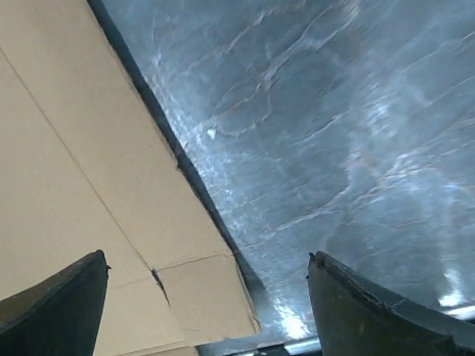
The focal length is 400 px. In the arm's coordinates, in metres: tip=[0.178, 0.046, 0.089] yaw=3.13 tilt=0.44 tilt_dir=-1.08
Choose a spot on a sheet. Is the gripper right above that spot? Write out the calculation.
Sheet: at (7, 154)
Spot straight below the gripper: (238, 178)
Gap right in the picture ~ -0.140 m
Gap up in the picture ~ 0.003 m
Picture right, in the arm's axes = (cos(yaw), sin(yaw)) = (cos(3.13), sin(3.13)) = (-1.000, 0.012)
Picture up, in the arm's axes = (-sin(yaw), cos(yaw)) = (-0.012, -1.000)
Move = gap right * picture right + gap up * picture up = -0.140 * (-1.000, 0.012) + 0.003 * (-0.012, -1.000) = (0.140, -0.005) m
Target = tip + move = (0.178, 0.046) + (0.140, -0.005) = (0.318, 0.041) m
Length of the move = sqrt(0.140**2 + (-0.005)**2) = 0.140 m
Lined up (within 0.02 m)? 0.140 >= 0.02, so no
